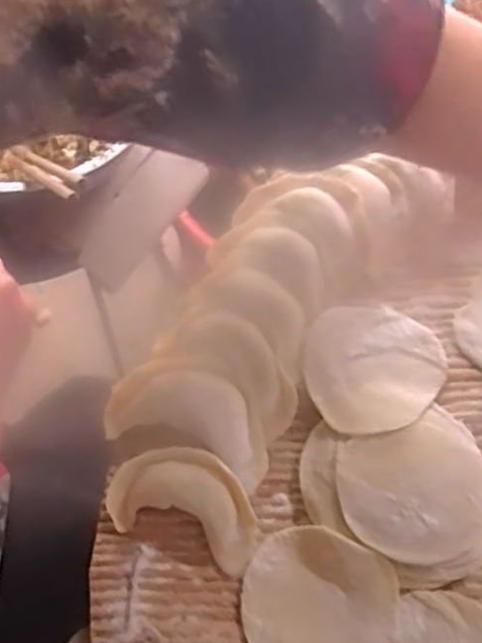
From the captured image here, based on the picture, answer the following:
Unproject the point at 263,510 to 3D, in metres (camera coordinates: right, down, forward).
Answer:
(0.008, 0.072, 0.274)

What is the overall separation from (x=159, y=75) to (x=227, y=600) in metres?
0.18

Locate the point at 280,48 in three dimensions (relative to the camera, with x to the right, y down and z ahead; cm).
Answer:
(1.0, -7.5, 20.5)

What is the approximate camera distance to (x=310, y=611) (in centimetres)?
25.5

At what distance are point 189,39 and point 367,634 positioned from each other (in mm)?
201

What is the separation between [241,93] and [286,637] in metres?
0.18

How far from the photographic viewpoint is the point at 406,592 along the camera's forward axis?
257 mm

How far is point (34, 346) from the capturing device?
39.16 inches

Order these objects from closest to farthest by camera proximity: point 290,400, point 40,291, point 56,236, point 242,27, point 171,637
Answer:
point 242,27 → point 171,637 → point 290,400 → point 56,236 → point 40,291

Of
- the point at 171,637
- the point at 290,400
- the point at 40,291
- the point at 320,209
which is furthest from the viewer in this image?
the point at 40,291

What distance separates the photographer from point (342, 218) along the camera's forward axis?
0.31 meters

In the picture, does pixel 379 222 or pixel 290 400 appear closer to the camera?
pixel 290 400

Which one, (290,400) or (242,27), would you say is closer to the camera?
(242,27)

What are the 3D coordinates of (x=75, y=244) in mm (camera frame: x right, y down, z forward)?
(-134, -62, 578)

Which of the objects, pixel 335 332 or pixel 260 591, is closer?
pixel 260 591

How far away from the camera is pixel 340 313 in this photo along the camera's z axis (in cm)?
30.2

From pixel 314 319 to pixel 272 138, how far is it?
3.51 inches

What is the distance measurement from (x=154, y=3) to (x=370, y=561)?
19.4 cm

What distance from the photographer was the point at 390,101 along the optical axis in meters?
0.22

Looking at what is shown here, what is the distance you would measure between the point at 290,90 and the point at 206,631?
7.18 inches

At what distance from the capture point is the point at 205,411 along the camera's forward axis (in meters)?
0.27

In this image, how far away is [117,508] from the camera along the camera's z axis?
0.867 feet

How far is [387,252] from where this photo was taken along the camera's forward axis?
0.32m
